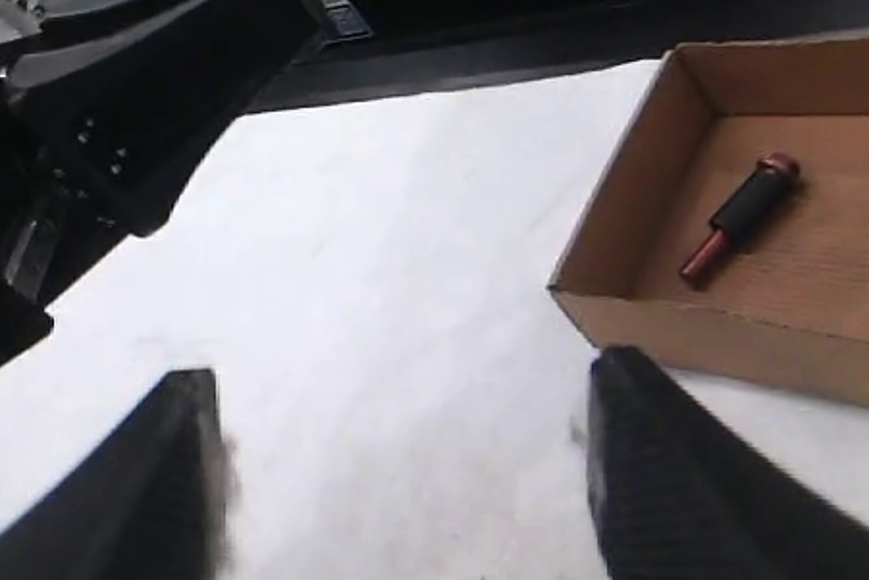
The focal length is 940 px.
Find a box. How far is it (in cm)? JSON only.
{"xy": [848, 301], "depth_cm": 39.8}
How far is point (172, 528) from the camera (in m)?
0.096
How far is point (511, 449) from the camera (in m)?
0.444
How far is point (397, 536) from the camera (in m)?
0.447
